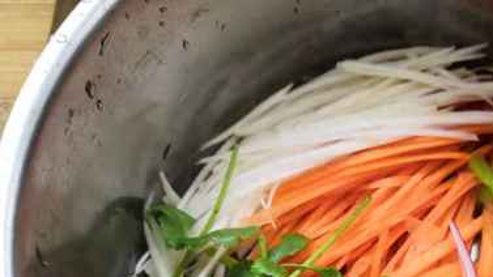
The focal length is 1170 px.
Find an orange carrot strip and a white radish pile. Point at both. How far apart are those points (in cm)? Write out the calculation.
Orange carrot strip: at (488, 248), depth ≈ 41.1 cm
White radish pile: at (321, 140), depth ≈ 41.6 cm
Gap in the image plane ≈ 7.1 cm
Depth gap = 41.6 - 41.1 = 0.5 cm
Distance = √(gap in the image plane² + depth gap²) = √(7.1² + 0.5²) = 7.1 cm
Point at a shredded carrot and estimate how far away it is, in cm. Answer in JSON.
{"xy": [395, 231], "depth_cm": 41.0}
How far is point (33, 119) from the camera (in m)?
0.35
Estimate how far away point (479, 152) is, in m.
0.42
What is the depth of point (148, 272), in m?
0.41
